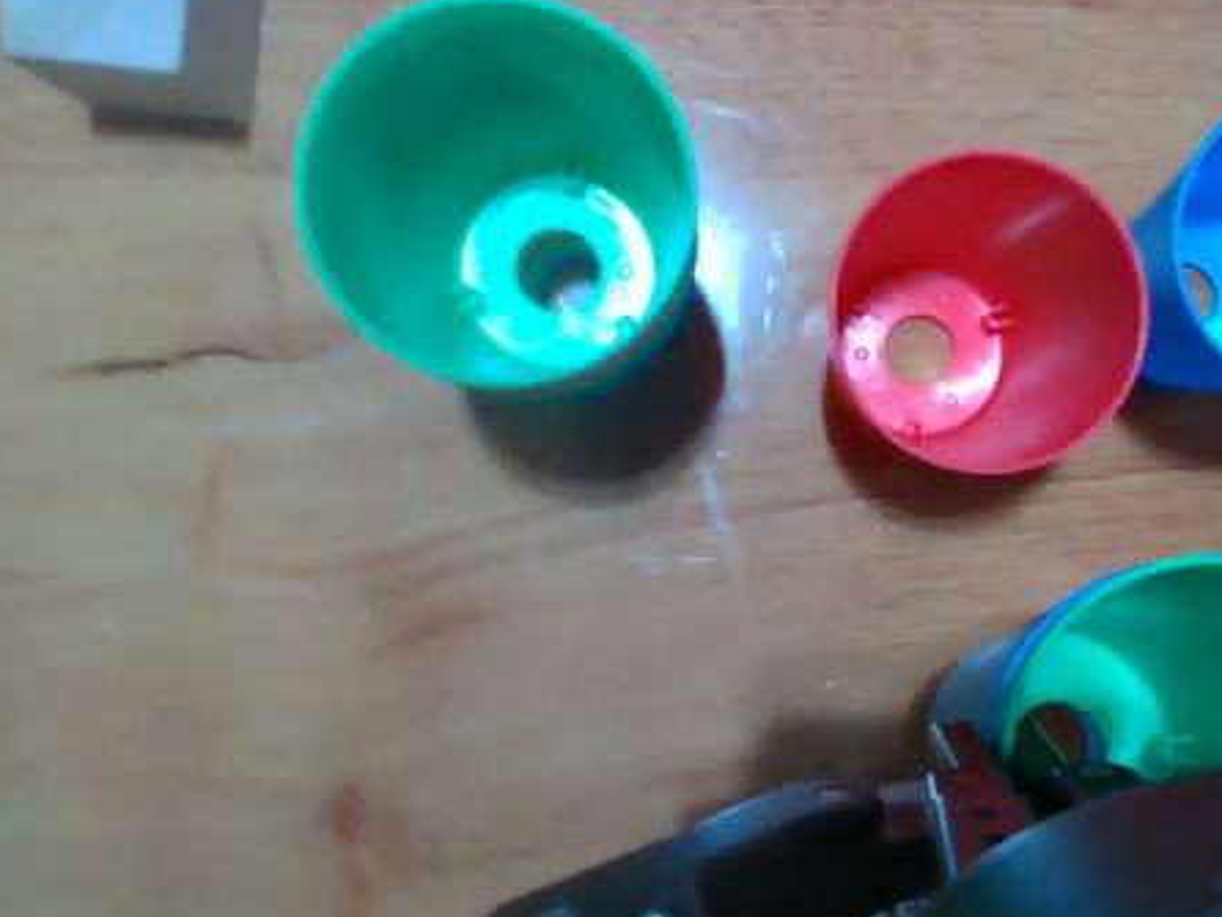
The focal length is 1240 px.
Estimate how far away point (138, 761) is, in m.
0.379
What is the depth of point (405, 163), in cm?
28.8
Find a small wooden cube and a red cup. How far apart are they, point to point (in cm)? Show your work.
Small wooden cube: pixel (135, 34), depth ≈ 32.1 cm
Red cup: pixel (989, 248), depth ≈ 35.6 cm
Difference across the image ≈ 23.1 cm
Depth difference = 35.6 − 32.1 = 3.5 cm
Total distance = √(difference across the image² + depth difference²) = √(23.1² + 3.5²) = 23.4 cm
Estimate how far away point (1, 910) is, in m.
0.380
